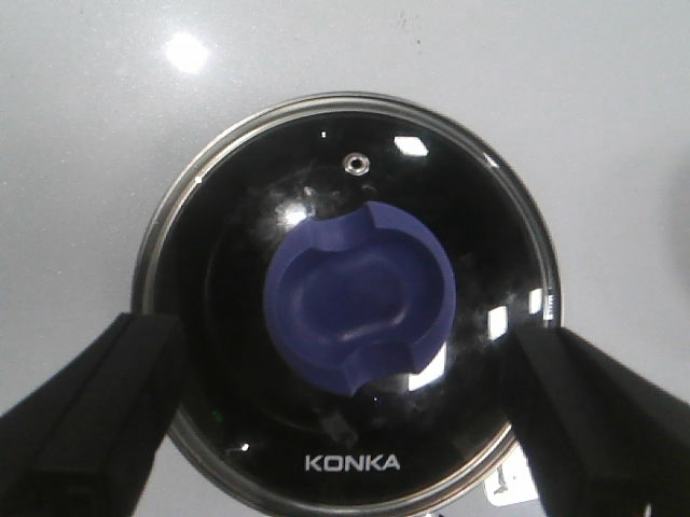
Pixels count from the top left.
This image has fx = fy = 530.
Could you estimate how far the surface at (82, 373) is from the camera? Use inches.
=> approx. 3.4 in
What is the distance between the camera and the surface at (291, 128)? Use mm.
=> approx. 218 mm
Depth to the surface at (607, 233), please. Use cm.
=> approx. 31.4 cm
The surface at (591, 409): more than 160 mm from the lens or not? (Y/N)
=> N
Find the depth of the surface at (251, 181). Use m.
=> approx. 0.215 m
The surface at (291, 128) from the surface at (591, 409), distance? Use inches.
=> approx. 6.5 in
